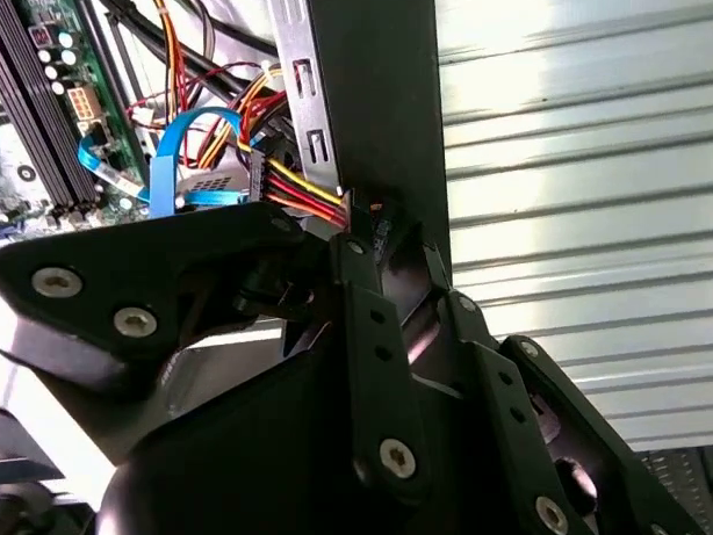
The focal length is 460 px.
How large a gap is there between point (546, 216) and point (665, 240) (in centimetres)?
10.2

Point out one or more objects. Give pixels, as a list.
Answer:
- red-yellow power cable (301, 189)

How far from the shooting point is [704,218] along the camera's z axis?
35.7cm

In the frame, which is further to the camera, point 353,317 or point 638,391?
point 638,391

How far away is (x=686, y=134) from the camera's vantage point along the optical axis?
1.067 feet

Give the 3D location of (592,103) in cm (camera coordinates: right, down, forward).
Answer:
(16.2, -11.2, 31.5)

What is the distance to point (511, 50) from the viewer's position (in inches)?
11.71

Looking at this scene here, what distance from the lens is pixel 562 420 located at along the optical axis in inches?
4.10

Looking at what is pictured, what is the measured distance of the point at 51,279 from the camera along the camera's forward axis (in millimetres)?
68

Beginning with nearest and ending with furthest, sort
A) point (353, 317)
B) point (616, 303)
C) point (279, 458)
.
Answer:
point (279, 458), point (353, 317), point (616, 303)

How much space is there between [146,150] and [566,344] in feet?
1.267

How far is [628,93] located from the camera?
1.021 ft

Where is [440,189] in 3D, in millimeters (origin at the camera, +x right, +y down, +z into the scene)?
(29, -27, 162)

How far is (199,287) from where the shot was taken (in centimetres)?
9.2

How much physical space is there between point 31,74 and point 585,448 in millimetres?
351

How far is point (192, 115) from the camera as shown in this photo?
0.161 meters

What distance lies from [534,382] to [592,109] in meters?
0.273

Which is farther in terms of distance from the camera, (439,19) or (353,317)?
(439,19)
